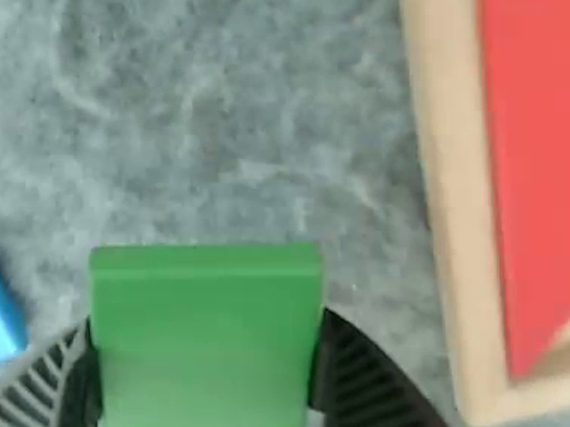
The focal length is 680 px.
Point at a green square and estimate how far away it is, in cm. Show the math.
Location: (204, 330)
Opposite edges: (97, 346), (314, 343)
Span in the image = √((314 − 97)² + (346 − 343)²) = 217 px
Physical span ≈ 3.7 cm
Depth = focal length × physical span ÷ span in the image = 680 × 3.7 ÷ 217 = 11.6 cm
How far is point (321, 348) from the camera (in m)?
0.11
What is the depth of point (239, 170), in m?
0.14
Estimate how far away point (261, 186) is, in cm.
13.6
